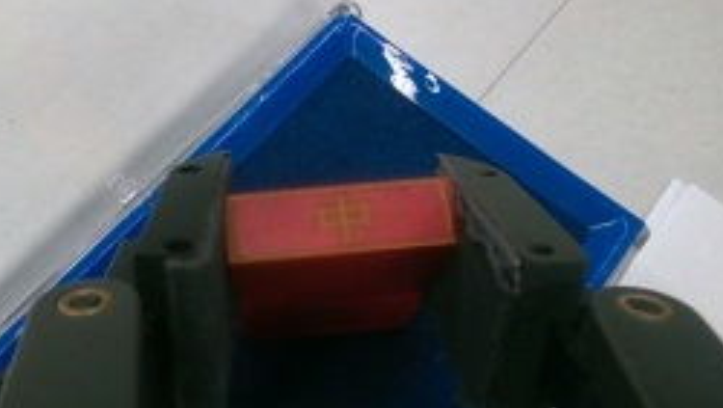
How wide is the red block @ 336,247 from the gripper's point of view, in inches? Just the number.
1.3
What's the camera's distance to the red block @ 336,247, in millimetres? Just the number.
94
